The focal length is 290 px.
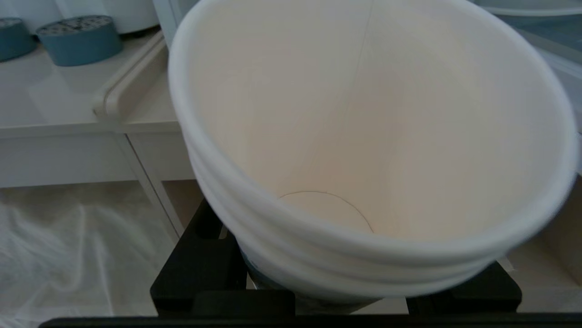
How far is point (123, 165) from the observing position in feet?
1.334

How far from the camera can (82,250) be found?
65.4cm

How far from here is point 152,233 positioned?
65.9 centimetres

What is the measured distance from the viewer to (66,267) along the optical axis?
0.684 m

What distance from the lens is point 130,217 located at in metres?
0.644

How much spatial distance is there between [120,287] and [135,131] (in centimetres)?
49.2

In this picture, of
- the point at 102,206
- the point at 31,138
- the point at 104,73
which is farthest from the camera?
the point at 102,206

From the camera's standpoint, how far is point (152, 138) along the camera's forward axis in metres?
0.369

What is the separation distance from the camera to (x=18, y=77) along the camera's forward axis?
0.475 metres

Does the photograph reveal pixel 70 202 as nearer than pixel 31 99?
No

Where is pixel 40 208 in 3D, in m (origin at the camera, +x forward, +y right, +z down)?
(0.649, -0.556, 0.097)

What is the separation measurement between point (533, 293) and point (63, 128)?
3.138 ft

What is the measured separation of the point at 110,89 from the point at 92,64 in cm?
19.5

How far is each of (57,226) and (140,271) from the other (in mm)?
198

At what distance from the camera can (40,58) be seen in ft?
1.771

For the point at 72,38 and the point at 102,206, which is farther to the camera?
the point at 102,206
